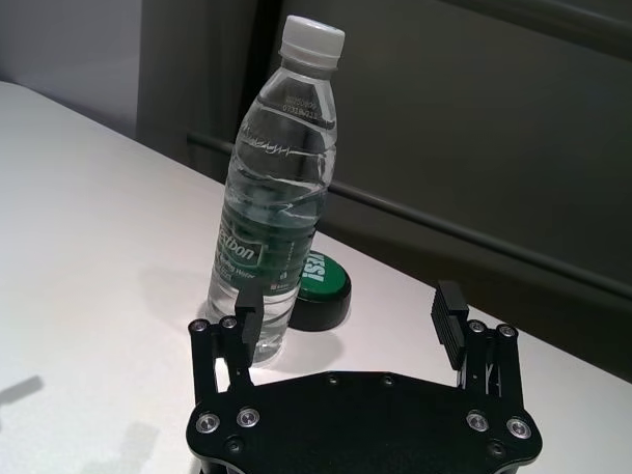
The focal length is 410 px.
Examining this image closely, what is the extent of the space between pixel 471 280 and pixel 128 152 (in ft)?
2.56

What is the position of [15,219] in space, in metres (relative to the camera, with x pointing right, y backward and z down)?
(-0.271, -0.369, -0.016)

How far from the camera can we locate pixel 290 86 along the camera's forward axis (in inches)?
8.54

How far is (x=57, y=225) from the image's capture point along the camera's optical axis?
0.38 meters

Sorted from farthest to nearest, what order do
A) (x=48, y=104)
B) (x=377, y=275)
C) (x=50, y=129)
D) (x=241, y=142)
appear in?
(x=48, y=104) → (x=50, y=129) → (x=377, y=275) → (x=241, y=142)

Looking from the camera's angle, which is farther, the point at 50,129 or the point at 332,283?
the point at 50,129

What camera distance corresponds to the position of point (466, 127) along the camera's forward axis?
81.6 cm

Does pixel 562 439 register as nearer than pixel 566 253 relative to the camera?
Yes

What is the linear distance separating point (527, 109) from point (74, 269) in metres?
0.79

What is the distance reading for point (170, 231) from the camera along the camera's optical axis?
418mm

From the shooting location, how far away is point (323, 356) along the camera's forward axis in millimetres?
329

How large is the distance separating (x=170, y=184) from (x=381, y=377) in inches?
17.62

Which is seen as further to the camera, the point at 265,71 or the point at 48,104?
the point at 265,71

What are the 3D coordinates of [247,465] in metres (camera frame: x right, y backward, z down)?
(-0.015, -0.092, 0.052)

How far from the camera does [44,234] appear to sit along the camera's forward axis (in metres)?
0.36

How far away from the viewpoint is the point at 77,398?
0.24 metres

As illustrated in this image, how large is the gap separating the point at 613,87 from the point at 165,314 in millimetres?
832

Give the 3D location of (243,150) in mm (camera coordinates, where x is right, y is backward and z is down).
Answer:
(-41, -230, -48)

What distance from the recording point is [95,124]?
1.930ft

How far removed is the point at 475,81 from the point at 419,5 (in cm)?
17.5

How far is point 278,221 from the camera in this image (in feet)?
0.78

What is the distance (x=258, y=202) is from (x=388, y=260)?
0.81 meters

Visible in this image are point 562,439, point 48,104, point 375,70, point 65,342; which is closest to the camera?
point 65,342
